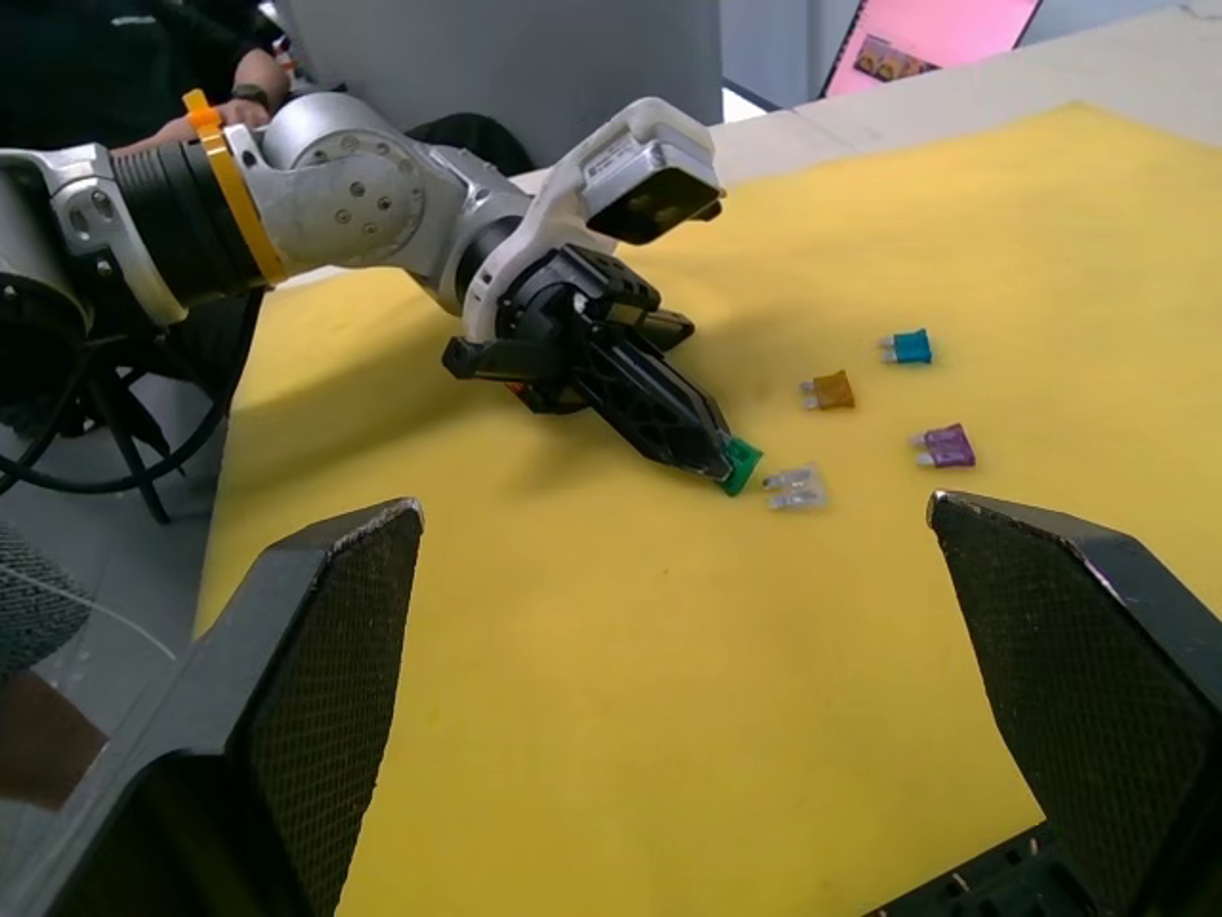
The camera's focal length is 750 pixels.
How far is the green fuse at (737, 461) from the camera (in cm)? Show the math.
Physical size ≈ 1.8 cm
Edge pixels: (723, 487), (748, 444)
Size in the image = √((748 − 723)² + (487 − 444)²) = 50 px
Distance = focal length × physical size / size in the image = 750 × 1.8 / 50 = 27.0 cm
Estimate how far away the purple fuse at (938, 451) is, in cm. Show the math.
Physical size ≈ 1.7 cm
Edge pixels: (919, 456), (969, 444)
Size in the image = √((969 − 919)² + (456 − 444)²) = 51 px
Distance = focal length × physical size / size in the image = 750 × 1.7 / 51 = 25.0 cm
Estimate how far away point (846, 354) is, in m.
0.320
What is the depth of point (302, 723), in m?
0.066
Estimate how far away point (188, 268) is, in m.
0.281
